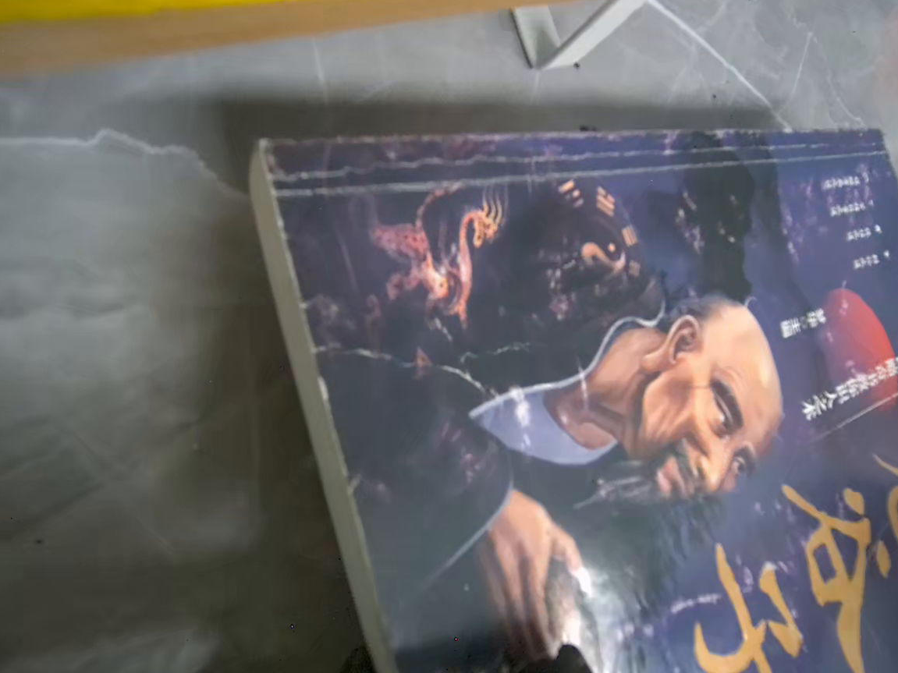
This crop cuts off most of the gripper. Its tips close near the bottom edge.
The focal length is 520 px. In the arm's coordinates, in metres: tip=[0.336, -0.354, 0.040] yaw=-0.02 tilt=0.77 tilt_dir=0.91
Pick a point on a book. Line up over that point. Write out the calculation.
Book: at (630, 365)
Going straight down, the gripper lands at: (473, 672)
Offset right in the picture: about 0.035 m
Offset up in the picture: about 0.054 m
Picture right, in the arm's axes = (cos(yaw), sin(yaw)) = (cos(-0.02), sin(-0.02)) = (1.000, -0.020)
Picture up, in the arm's axes = (-sin(yaw), cos(yaw)) = (0.020, 1.000)
Move = offset right * picture right + offset up * picture up = 0.035 * (1.000, -0.020) + 0.054 * (0.020, 1.000) = (0.036, 0.053) m
Goal = tip + move = (0.336, -0.354) + (0.036, 0.053) = (0.372, -0.301) m
Distance to move = sqrt(0.036^2 + 0.053^2) = 0.064 m
Already lined up (within 0.02 m)? 0.064 >= 0.02, so no
